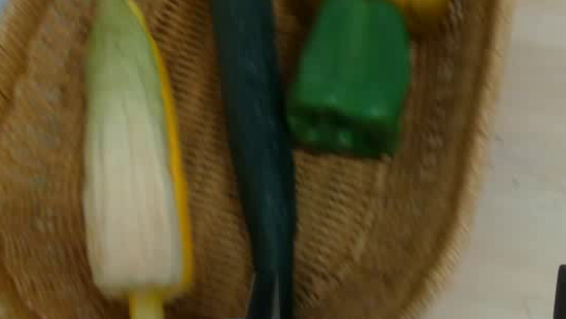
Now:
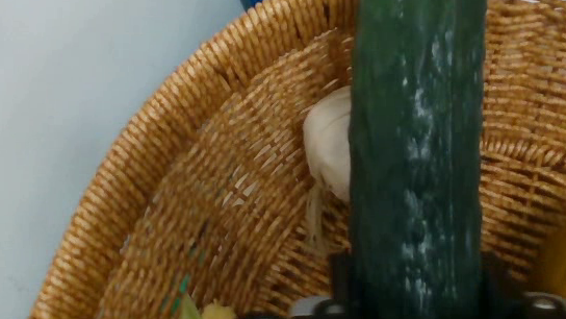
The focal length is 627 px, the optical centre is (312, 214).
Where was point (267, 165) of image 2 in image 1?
out of view
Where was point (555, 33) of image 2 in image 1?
out of view
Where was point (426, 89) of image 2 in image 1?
out of view
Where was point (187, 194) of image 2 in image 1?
out of view
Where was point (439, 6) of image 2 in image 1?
out of view
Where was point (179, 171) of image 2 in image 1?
out of view
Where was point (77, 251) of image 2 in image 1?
out of view
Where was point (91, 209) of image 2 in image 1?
out of view
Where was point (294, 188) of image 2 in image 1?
out of view
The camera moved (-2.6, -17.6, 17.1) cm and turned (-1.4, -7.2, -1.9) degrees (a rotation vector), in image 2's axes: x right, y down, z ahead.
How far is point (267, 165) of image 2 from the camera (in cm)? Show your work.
Match in image 1: out of view, so can't triangulate
Depth by eye ≈ 24.7 cm
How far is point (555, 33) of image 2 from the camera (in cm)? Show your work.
Match in image 1: out of view, so can't triangulate
Depth by eye ≈ 22.3 cm
